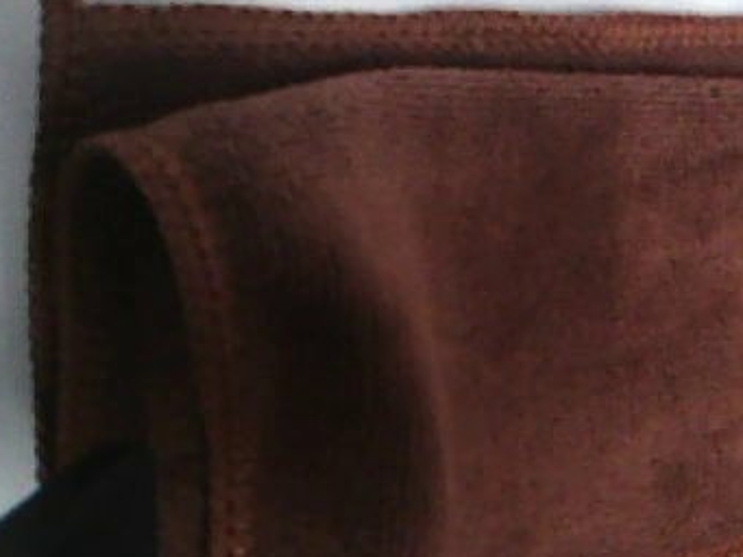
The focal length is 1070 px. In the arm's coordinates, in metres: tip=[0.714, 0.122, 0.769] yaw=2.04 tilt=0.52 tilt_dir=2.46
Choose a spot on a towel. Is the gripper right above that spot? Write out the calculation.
Towel: at (641, 316)
Spot straight below the gripper: (323, 418)
Gap right in the image ≈ 0.057 m
Gap up in the image ≈ 0.010 m
Image right, in the arm's axes = (cos(yaw), sin(yaw)) = (cos(2.04), sin(2.04)) = (-0.452, 0.892)
Image up, in the arm's axes = (-sin(yaw), cos(yaw)) = (-0.892, -0.452)
Move = gap right · image right + gap up · image up = 0.057 · (-0.452, 0.892) + 0.010 · (-0.892, -0.452) = (-0.035, 0.046) m
New position = tip + move = (0.714, 0.122) + (-0.035, 0.046) = (0.679, 0.168) m
Length of the move = √((-0.035)² + 0.046²) = 0.058 m
Lined up (within 0.02 m)? 0.058 ≥ 0.02, so no
